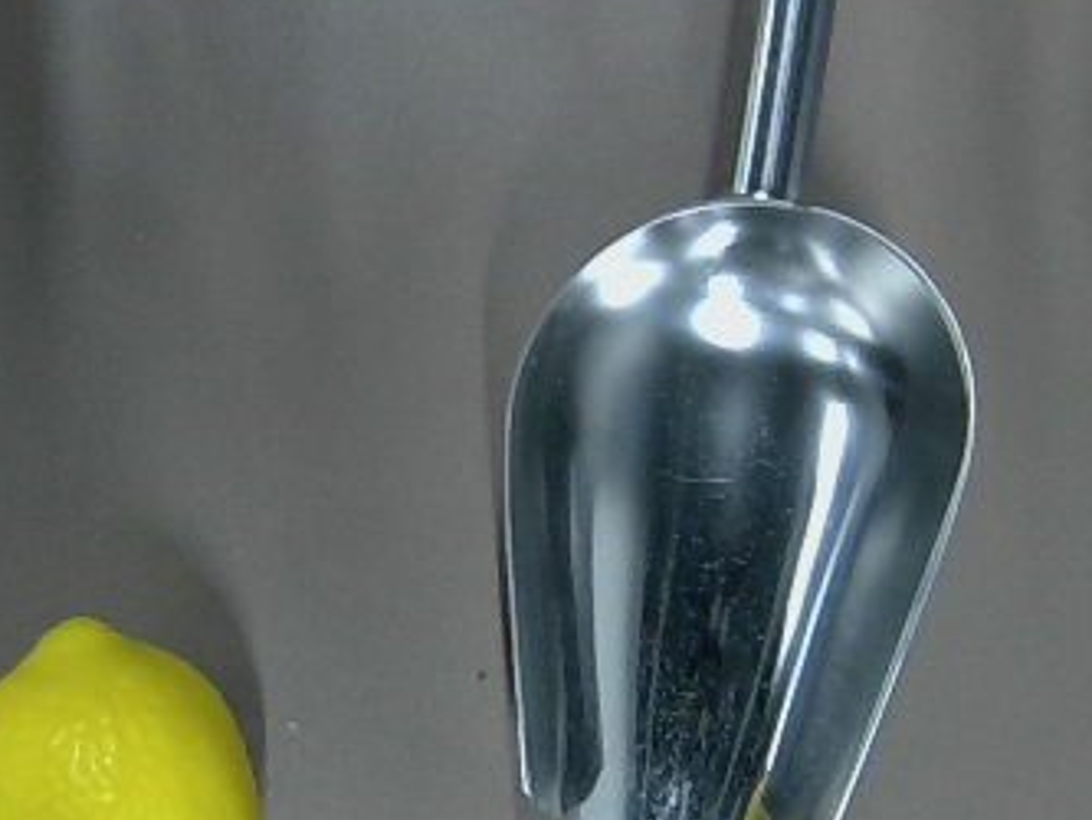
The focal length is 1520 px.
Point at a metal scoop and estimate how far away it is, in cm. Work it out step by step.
Pixel: (742, 395)
Opposite edges: (607, 248), (968, 368)
Size in pixels = √((968 − 607)² + (368 − 248)²) = 380 px
Actual size ≈ 7.8 cm
Depth = focal length × actual size ÷ size in pixels = 1520 × 7.8 ÷ 380 = 31.2 cm
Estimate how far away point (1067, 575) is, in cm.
35.3
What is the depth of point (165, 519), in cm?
35.4
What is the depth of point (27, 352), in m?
0.355
